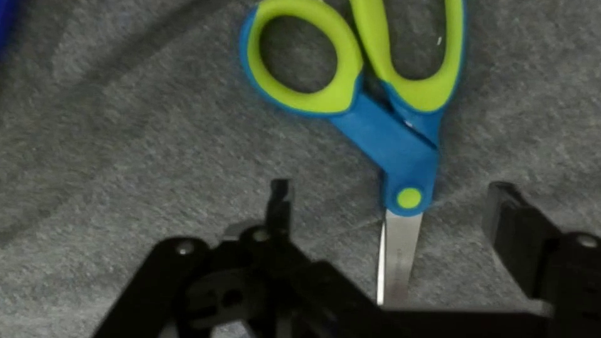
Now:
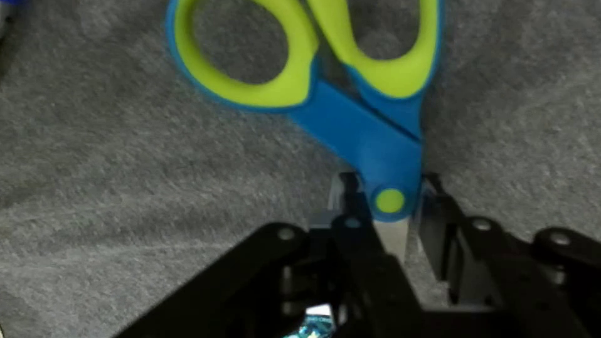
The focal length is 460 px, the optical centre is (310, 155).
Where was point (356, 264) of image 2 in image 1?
on the gripper
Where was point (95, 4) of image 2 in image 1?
[69, 52]
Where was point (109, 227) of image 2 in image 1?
[101, 267]
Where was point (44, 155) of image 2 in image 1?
[29, 200]
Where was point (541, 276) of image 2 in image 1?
on the gripper
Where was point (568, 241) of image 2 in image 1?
on the gripper
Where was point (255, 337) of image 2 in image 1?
on the gripper
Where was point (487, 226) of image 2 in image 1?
on the gripper
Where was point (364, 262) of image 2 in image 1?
on the gripper
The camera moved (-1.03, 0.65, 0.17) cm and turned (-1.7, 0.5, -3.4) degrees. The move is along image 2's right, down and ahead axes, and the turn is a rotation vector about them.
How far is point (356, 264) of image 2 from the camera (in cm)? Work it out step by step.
Same point in image 1: it moves with the camera, so can't triangulate
Depth by eye ≈ 10.0 cm
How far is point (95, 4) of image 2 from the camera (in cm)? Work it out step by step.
Same point in image 1: (69, 52)
Lens distortion: small
Without the rotation = (69, 52) rotated by (1.7, -0.5, 3.4) degrees = (69, 23)
Disparity in x = 69 - 95 = -26 px
Pixels from centre = 69 - 310 = -241 px
Depth = (focal length * move right - pixels from centre * move ahead) / disparity = (460 * (-1.03) - (-241) * 0.17) / (-26) = (-473.8 - (-40.97)) / (-26) = -432.83 / (-26) = 16.6 cm
